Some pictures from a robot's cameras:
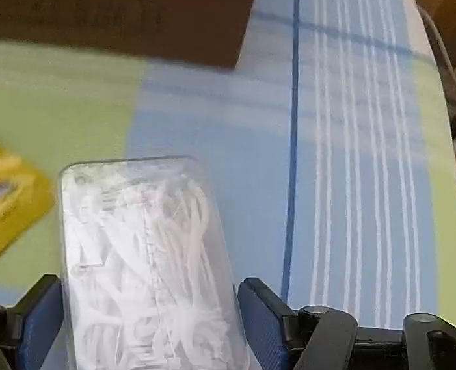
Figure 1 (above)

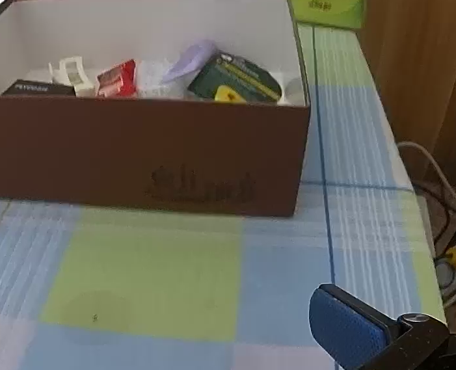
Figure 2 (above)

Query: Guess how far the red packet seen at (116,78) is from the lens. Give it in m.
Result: 0.527
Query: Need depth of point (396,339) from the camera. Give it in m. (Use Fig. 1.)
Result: 0.092
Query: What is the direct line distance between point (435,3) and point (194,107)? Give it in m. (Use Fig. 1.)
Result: 0.714
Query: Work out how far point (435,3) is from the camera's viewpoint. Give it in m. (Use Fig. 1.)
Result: 0.754
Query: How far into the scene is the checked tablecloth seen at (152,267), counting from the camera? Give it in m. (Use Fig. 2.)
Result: 0.378
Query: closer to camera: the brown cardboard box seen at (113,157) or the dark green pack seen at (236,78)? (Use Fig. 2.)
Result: brown cardboard box
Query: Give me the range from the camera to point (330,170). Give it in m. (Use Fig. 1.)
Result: 0.216
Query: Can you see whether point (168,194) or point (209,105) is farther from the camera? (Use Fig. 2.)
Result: point (168,194)
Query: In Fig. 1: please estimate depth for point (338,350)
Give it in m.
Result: 0.081
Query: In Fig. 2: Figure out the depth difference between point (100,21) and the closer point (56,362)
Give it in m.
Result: 0.241
